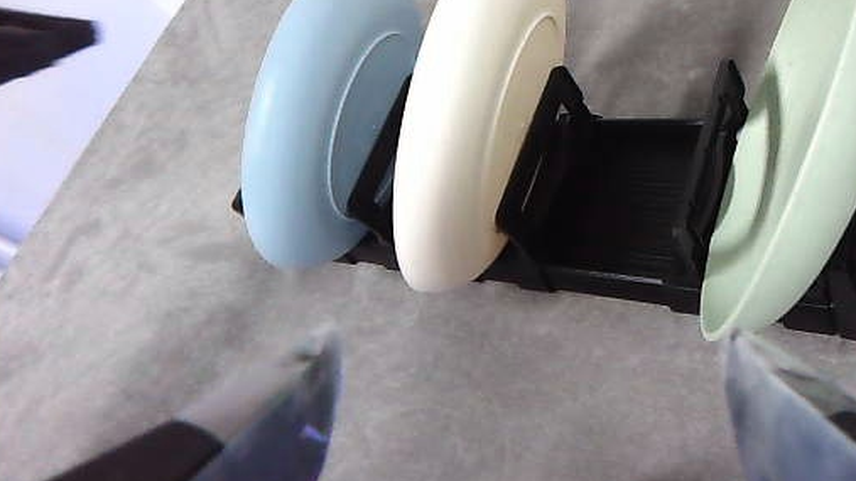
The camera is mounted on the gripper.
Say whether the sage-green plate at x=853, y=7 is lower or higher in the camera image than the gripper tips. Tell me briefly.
The sage-green plate at x=853, y=7 is higher in the camera image.
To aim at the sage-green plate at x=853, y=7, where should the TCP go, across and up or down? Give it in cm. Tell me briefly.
Just 9.6 centimeters to the right and 4.4 centimeters up.
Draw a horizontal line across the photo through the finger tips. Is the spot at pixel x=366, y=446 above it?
No.
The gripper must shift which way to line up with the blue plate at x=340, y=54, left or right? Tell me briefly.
Should be left.
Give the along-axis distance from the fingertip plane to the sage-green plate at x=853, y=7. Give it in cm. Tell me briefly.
That'd be 12.1 centimeters.
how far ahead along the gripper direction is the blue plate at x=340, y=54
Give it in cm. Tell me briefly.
About 29.0 centimeters along the axis.
